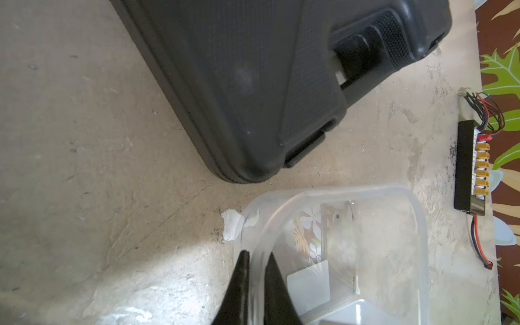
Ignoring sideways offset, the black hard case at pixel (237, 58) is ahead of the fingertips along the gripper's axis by 1.4 cm.
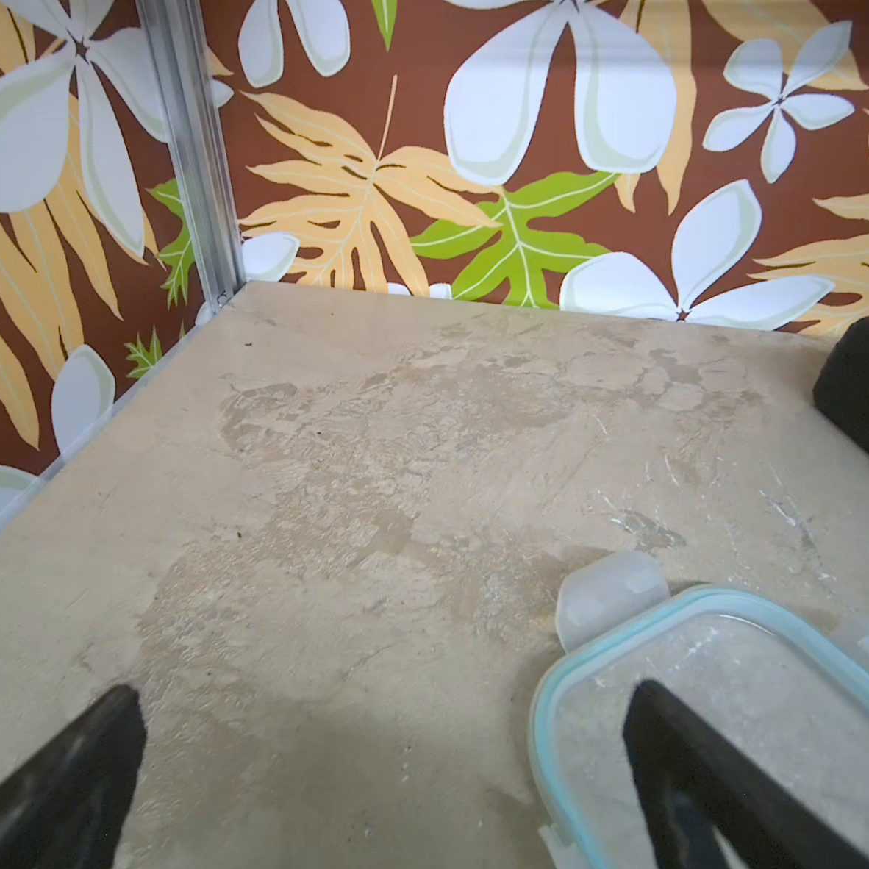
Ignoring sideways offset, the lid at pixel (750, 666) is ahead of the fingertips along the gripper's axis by 8.9 cm.
